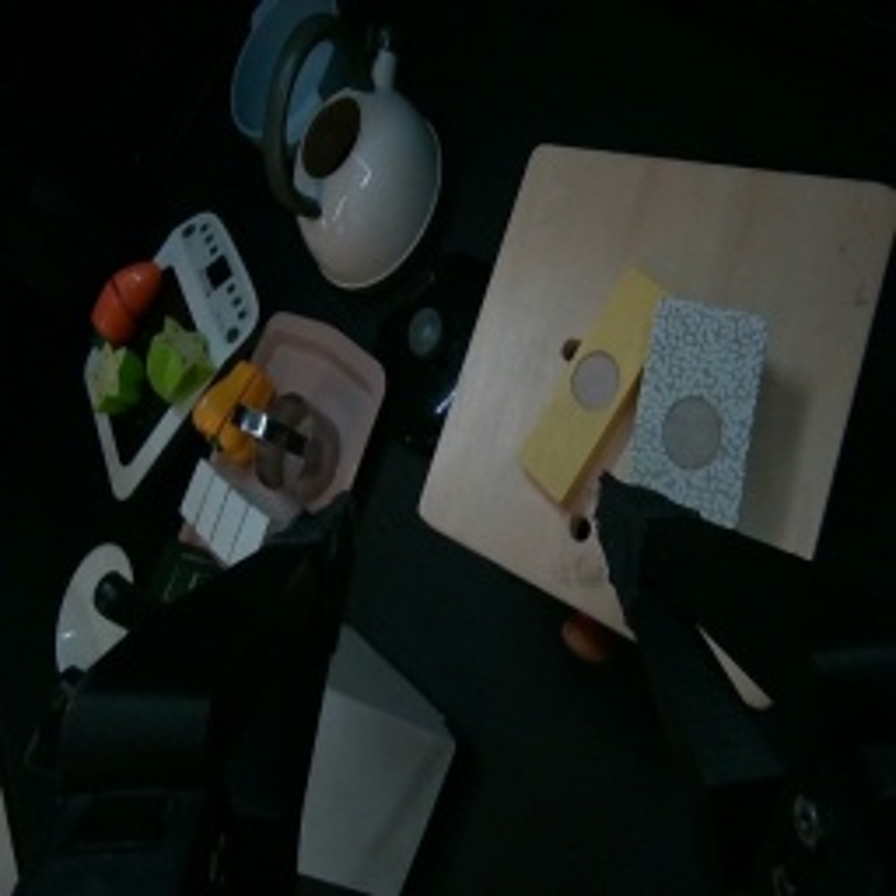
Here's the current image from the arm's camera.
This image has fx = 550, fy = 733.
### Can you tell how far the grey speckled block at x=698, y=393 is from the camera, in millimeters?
Approximately 178 mm.

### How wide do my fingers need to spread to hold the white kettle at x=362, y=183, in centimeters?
Somewhere near 11.2 cm.

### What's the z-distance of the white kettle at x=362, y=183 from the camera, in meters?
Around 0.389 m.

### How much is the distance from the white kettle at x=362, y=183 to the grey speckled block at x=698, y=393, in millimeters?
Just about 284 mm.

